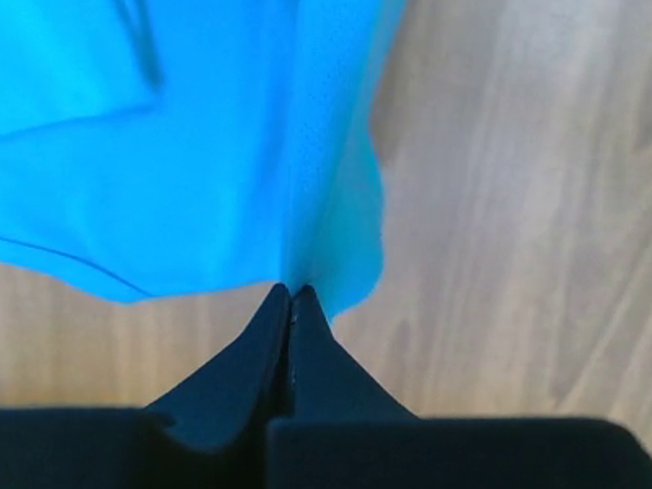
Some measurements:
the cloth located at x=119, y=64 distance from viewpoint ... 216 millimeters
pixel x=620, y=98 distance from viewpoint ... 212 millimeters
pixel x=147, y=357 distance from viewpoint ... 284 millimeters
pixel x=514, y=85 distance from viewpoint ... 213 millimeters
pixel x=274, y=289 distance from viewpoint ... 143 millimeters
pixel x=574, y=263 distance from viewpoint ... 245 millimeters
